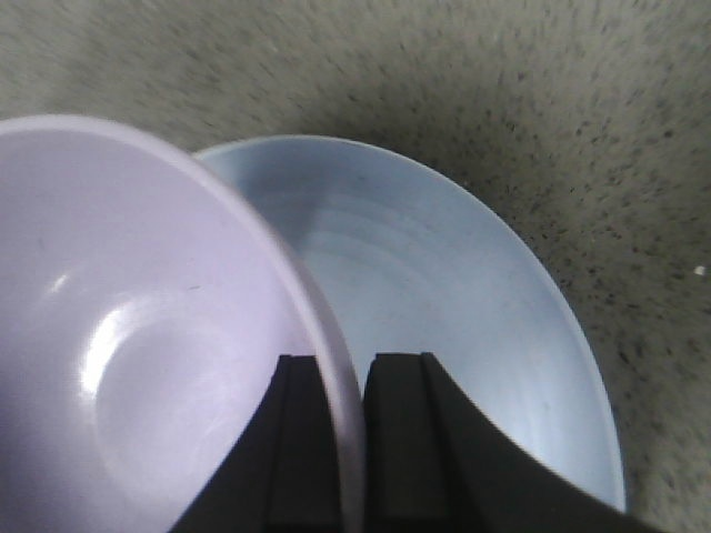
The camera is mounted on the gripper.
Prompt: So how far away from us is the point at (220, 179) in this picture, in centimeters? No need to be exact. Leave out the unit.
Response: 11

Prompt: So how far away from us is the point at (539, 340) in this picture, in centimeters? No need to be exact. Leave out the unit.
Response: 18

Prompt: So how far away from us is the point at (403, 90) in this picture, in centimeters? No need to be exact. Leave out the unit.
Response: 23

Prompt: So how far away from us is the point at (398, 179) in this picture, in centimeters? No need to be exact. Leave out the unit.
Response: 19

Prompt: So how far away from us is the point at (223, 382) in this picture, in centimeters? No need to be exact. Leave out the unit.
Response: 15

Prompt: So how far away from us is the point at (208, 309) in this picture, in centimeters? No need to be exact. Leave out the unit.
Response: 15

